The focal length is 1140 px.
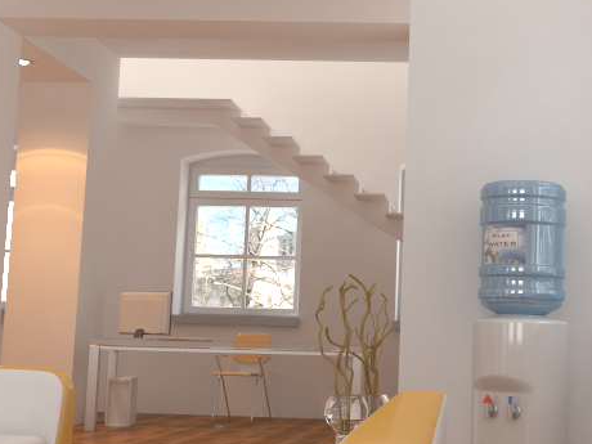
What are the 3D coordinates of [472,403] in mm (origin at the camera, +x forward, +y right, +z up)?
(4826, 752, -773)

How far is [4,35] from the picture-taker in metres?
8.56

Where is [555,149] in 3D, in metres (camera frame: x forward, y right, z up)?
(5.18, 1.20, 0.33)

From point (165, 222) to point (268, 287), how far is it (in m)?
2.28

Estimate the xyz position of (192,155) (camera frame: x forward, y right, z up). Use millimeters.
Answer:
(12144, -1069, 703)

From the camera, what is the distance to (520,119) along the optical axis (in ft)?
17.1

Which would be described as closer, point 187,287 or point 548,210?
point 548,210

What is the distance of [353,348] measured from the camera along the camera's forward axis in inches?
381

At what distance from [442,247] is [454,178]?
33 cm

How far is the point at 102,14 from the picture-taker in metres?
8.24

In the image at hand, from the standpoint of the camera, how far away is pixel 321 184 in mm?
11194

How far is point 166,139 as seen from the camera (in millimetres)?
12208

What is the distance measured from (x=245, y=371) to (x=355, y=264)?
156 centimetres

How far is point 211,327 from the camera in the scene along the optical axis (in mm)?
11913

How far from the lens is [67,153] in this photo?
10.3 meters

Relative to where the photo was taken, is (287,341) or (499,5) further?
(287,341)

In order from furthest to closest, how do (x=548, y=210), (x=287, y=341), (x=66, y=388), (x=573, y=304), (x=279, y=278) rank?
(x=279, y=278) > (x=287, y=341) > (x=573, y=304) > (x=548, y=210) > (x=66, y=388)

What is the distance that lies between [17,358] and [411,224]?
585cm

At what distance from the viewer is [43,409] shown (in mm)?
4284

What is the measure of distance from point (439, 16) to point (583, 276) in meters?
1.40

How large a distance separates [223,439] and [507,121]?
4.66 m

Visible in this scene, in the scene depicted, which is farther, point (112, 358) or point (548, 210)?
point (112, 358)

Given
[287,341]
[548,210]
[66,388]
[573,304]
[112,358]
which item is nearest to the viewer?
[66,388]
